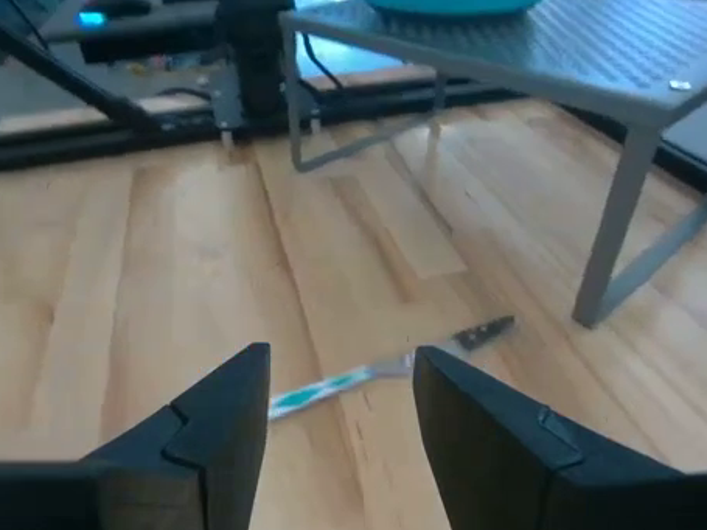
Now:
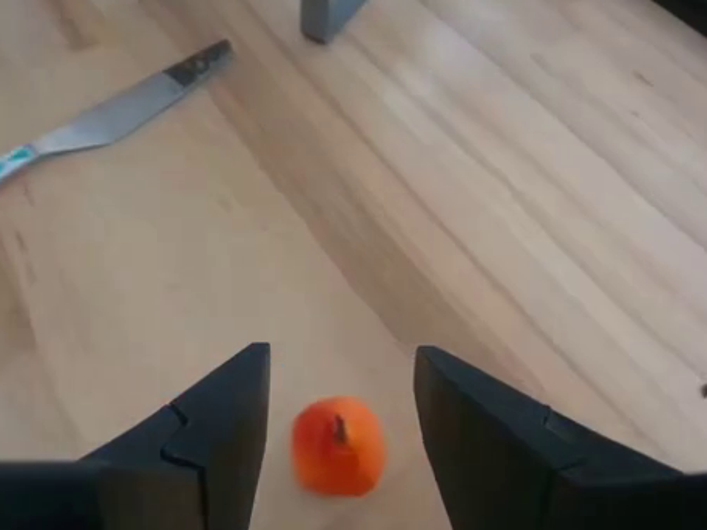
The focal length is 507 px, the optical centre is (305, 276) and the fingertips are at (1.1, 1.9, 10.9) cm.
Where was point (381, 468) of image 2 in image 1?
out of view
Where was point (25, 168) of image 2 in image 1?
[365, 381]
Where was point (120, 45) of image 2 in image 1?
[432, 304]
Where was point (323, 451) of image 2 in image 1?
out of view
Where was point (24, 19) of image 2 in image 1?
[370, 277]
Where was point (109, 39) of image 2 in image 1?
[424, 299]
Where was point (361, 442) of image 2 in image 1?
out of view
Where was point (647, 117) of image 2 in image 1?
out of view
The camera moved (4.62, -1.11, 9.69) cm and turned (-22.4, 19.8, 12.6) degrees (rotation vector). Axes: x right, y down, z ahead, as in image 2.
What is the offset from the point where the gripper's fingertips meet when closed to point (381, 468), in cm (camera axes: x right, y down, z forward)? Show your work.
Match in image 1: out of view, so can't triangulate
Depth by eye ≈ 15.6 cm
Right of the camera = (x - centre x) * depth / focal length = (381 - 305) * 15.6 / 507 = 2.3 cm
Down from the camera = (y - centre y) * depth / focal length = (468 - 276) * 15.6 / 507 = 5.9 cm
Offset = (right, down, depth) - fingertips = (2.3, 5.9, 15.6) - (1.1, 1.9, 10.9) = (1.2, 4.0, 4.7) cm
Is that point where the fingertips would close? no
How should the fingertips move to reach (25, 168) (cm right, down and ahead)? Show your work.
Match in image 1: (365, 381)
Lens distortion: small
Without the rotation = (365, 381) rotated by (22.4, -19.8, -12.6) degrees = (186, 184)
Parallax in x = 186 - 25 = 161 px
Pixels from centre = 186 - 305 = -119 px
Depth = (focal length * move right - pixels from centre * move ahead) / parallax = (507 * 4.62 - (-119) * 9.69) / 161 = (2342.34 - (-1153.11)) / 161 = 3495.45 / 161 = 21.7 cm
Right of the camera = (x - centre x) * depth / focal length = (25 - 305) * 21.7 / 507 = -12.0 cm
Down from the camera = (y - centre y) * depth / focal length = (168 - 276) * 21.7 / 507 = -4.6 cm
Offset = (right, down, depth) - fingertips = (-12.0, -4.6, 21.7) - (1.1, 1.9, 10.9) = (-13.1, -6.5, 10.8) cm
Is that point where the fingertips would close? no
